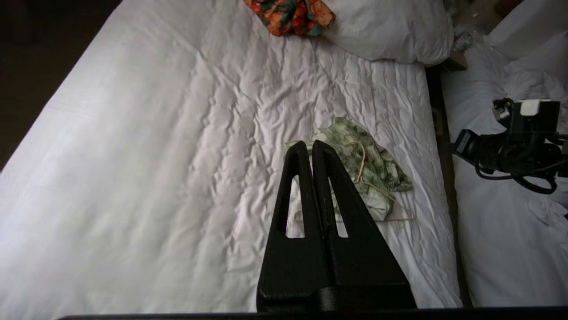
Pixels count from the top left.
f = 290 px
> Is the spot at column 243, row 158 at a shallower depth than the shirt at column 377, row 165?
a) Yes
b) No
a)
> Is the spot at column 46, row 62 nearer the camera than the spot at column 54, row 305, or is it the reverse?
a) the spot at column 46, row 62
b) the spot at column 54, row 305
b)
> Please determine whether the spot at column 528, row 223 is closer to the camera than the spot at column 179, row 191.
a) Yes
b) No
b)
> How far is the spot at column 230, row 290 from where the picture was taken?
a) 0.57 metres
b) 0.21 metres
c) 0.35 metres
a)
